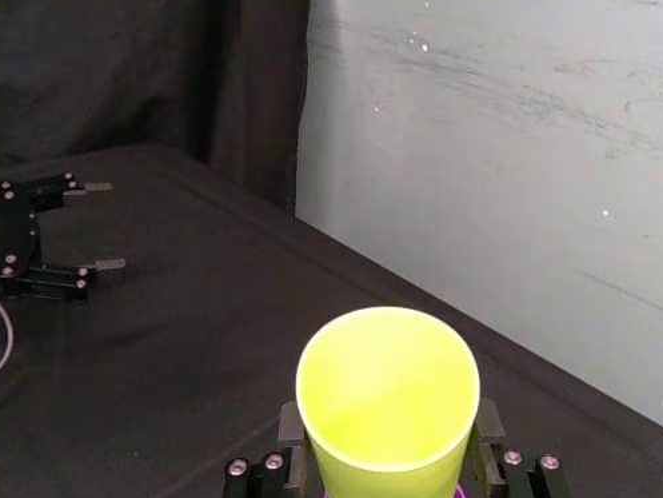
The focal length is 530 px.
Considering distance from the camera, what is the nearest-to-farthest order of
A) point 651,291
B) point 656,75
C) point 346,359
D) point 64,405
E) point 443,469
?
point 443,469 → point 346,359 → point 64,405 → point 656,75 → point 651,291

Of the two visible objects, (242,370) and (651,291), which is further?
(651,291)

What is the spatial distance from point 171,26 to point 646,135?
637mm

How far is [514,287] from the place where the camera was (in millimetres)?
757

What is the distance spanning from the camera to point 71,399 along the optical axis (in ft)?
1.271

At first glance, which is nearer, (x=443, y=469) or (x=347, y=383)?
(x=443, y=469)

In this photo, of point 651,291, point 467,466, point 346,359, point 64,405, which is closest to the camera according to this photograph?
point 346,359

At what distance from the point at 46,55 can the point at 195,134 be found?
0.772ft

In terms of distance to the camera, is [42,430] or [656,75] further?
[656,75]

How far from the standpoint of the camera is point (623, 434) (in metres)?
0.380

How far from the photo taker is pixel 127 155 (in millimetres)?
802

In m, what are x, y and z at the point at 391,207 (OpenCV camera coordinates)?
(0.104, -0.071, 0.905)

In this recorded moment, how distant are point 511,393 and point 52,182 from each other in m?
0.387

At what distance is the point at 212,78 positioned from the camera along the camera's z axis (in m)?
0.847

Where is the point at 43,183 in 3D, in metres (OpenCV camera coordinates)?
(-0.211, -0.048, 0.393)

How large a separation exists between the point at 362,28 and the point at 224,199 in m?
0.373

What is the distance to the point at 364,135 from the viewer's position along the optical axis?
0.903 m

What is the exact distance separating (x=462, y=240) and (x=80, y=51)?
0.607 metres

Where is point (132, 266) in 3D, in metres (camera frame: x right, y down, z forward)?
(-0.203, 0.018, 0.545)

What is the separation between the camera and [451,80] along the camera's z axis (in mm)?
740

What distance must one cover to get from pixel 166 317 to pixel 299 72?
49.7cm

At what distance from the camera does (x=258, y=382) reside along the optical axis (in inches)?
16.22

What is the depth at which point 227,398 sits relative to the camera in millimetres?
395
